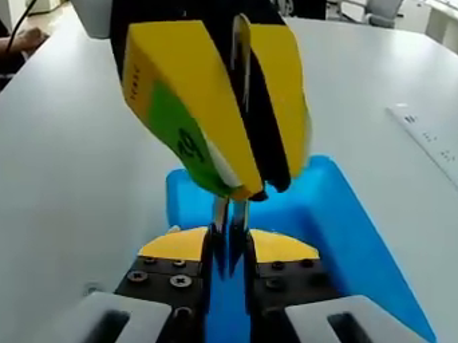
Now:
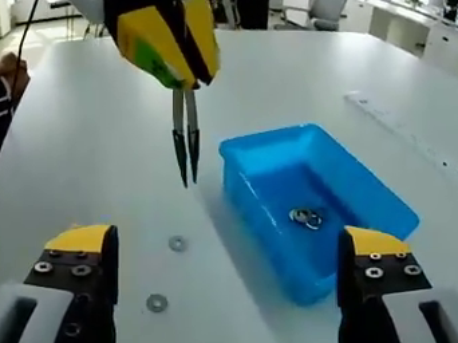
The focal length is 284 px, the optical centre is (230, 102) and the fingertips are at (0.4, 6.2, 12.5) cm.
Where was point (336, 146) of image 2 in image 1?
[351, 196]
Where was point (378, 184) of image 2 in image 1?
[395, 270]
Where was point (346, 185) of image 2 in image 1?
[355, 261]
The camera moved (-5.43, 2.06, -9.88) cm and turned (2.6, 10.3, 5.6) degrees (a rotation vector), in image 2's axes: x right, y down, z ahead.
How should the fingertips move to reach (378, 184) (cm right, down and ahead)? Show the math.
Same point in image 1: (395, 270)
Lens distortion: too large to triangulate
Depth by eye: about 23.1 cm
Right of the camera: about 13.8 cm
Down from the camera: about 7.6 cm
From the fingertips = (right, down, depth) - fingertips = (13.8, 7.6, 23.1) - (0.4, 6.2, 12.5) = (13.4, 1.4, 10.6) cm
Between the fingers? no
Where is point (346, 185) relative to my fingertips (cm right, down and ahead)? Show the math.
Same point in image 1: (355, 261)
Lens distortion: too large to triangulate
Depth by eye: about 26.7 cm
Right of the camera: about 12.0 cm
Down from the camera: about 8.5 cm
From the fingertips = (right, down, depth) - fingertips = (12.0, 8.5, 26.7) - (0.4, 6.2, 12.5) = (11.6, 2.3, 14.2) cm
Between the fingers? no
